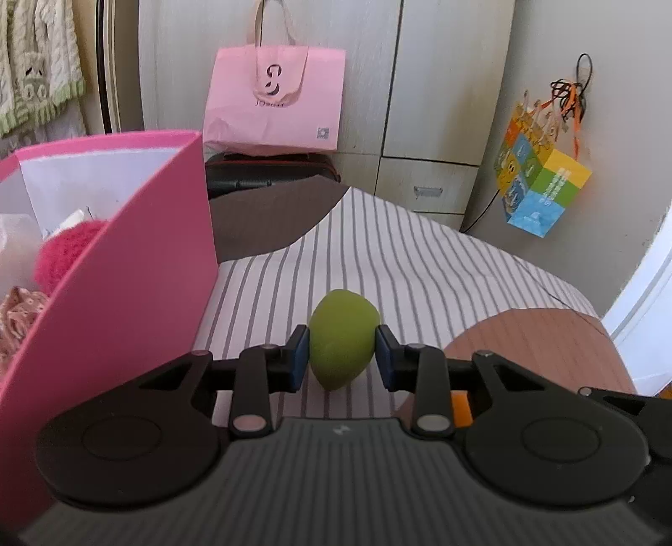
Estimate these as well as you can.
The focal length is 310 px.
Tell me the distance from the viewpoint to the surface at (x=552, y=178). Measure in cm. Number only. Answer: 47.9
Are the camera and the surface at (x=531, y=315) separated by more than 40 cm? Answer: No.
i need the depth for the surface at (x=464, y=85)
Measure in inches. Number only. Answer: 29.5
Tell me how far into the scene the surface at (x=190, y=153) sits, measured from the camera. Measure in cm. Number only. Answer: 14.8
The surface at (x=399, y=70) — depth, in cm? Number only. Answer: 71.6
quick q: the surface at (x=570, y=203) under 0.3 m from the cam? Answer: No.
